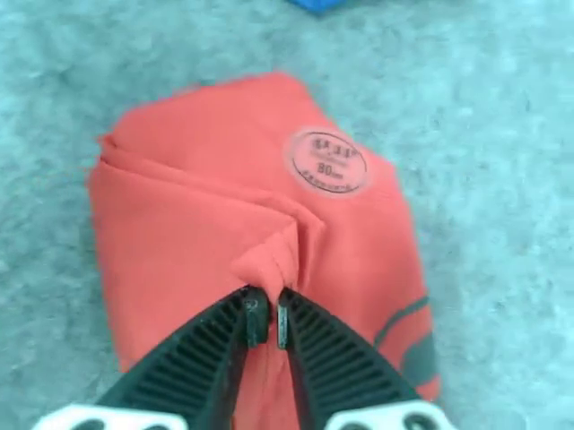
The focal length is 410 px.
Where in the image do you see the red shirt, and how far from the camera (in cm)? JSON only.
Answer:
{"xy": [224, 207], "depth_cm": 14.8}

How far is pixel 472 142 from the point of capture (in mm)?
206

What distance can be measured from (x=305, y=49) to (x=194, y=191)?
0.084 metres

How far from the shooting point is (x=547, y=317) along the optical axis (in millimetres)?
224

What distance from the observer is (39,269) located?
0.531 feet

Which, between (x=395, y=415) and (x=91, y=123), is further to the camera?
(x=91, y=123)

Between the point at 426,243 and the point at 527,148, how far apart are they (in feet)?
0.246

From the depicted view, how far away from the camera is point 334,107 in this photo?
0.187 metres

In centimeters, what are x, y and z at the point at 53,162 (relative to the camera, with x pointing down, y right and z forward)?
(-1.9, -9.0, 16.1)

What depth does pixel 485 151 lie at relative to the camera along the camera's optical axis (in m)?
0.208

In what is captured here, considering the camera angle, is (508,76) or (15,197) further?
(508,76)

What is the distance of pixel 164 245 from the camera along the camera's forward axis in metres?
0.150

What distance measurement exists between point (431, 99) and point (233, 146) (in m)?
0.105

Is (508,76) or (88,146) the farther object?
(508,76)

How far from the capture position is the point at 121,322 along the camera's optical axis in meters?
0.154

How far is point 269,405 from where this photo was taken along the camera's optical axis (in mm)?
151

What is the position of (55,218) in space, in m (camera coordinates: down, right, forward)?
(0.002, -0.089, 0.161)

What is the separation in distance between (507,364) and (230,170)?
184mm
